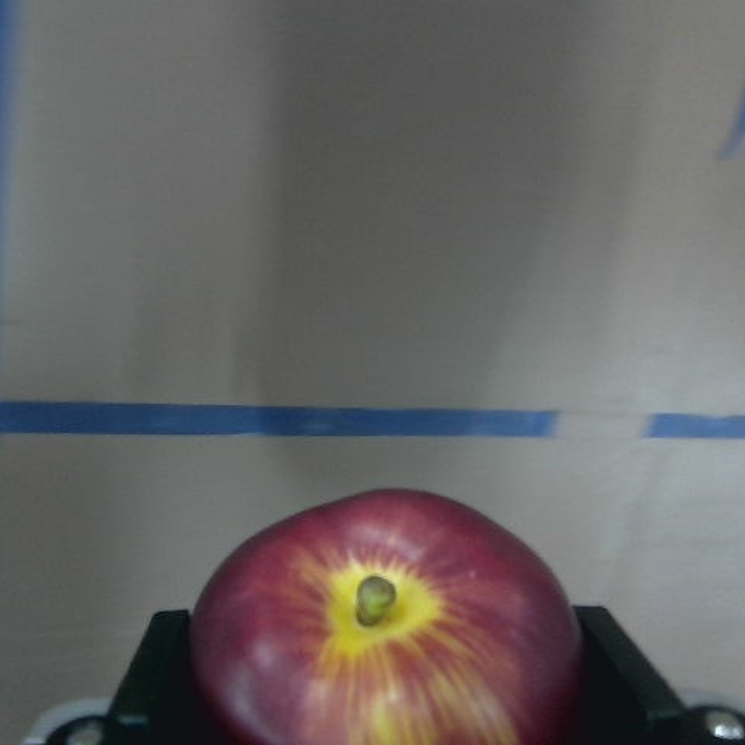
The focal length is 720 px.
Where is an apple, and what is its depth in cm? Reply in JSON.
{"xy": [384, 616], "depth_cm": 13.5}
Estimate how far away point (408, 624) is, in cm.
13.3
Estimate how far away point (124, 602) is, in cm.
23.3
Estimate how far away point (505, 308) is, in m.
0.243
